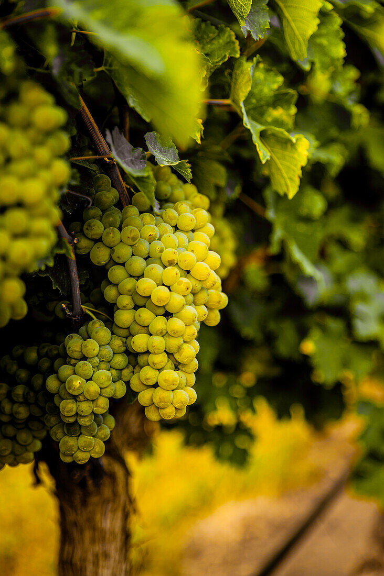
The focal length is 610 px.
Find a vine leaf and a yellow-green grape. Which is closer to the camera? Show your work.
Vine leaf: pixel (270, 122), depth ≈ 51.9 cm
Yellow-green grape: pixel (153, 293), depth ≈ 41.2 cm
Depths: 41.2 < 51.9
Closer to the camera: yellow-green grape
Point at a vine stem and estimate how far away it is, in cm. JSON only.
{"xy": [104, 153], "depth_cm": 43.1}
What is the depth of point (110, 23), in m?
0.332
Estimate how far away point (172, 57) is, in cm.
32.0
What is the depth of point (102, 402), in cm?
42.1
